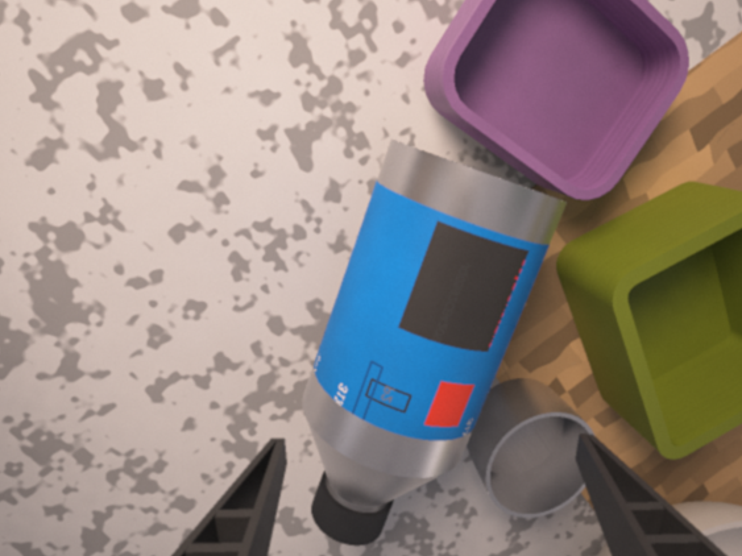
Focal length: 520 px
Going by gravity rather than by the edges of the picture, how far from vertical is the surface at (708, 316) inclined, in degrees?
90
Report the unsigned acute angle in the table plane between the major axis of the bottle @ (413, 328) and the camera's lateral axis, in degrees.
71
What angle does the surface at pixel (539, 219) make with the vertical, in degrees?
66
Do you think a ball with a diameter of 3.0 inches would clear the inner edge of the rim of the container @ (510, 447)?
no
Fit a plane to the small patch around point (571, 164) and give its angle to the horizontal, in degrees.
0
